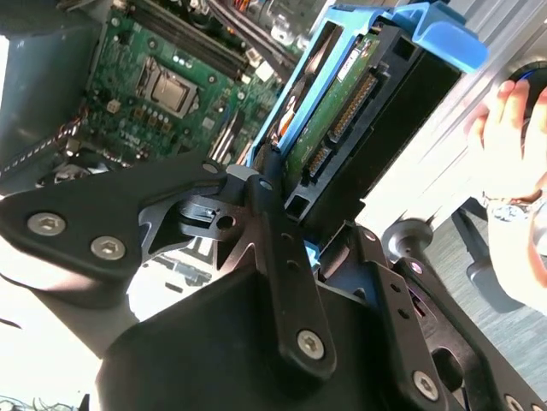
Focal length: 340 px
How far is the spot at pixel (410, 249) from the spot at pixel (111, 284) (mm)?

about 494 millimeters

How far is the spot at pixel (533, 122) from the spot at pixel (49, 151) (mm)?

about 546 millimeters

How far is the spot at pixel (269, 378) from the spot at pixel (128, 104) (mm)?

about 424 millimeters

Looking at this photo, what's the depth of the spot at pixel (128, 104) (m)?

about 0.416 meters

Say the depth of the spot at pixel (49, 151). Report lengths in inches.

about 15.7 inches

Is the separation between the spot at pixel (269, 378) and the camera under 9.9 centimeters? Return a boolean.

true

